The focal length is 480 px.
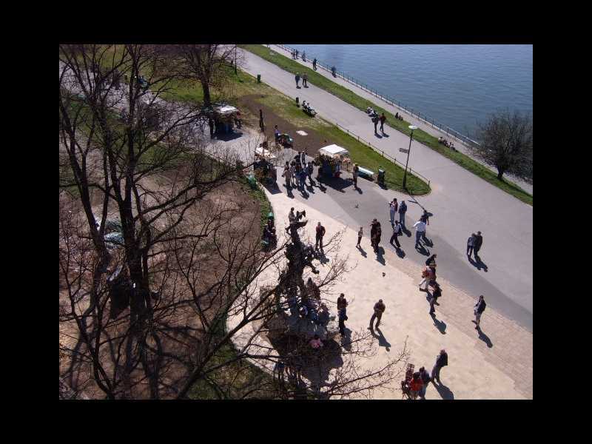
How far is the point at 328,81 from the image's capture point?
1724 inches

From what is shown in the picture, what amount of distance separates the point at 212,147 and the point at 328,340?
16.4 m

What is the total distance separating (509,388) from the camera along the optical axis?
45.4ft

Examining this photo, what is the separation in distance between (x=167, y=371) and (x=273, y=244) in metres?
6.91

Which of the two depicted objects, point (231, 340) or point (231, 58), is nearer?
point (231, 340)

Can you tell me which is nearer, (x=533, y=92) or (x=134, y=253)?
(x=533, y=92)

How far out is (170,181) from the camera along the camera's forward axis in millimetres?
23562

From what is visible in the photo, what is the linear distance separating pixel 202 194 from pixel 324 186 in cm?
1178

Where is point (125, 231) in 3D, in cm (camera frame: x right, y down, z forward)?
(-481, 26, 1365)

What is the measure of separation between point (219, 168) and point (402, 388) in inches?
391

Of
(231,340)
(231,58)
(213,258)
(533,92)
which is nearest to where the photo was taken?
(533,92)

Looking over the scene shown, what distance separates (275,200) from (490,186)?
12.1 m

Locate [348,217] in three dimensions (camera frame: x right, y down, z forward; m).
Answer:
(2.43, -0.22, 22.19)

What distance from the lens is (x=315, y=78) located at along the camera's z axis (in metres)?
43.8

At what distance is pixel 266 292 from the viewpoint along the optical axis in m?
13.6

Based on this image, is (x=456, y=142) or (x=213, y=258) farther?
(x=456, y=142)

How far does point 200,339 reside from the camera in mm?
14281

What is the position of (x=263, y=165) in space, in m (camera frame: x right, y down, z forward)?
(-1.56, -2.75, 23.48)

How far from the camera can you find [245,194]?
23297mm

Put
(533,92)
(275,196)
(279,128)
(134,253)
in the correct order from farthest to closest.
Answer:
(279,128)
(275,196)
(134,253)
(533,92)

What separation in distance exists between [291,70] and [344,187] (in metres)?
24.1

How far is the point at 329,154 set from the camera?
25.4 metres

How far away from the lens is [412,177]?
26.5 metres
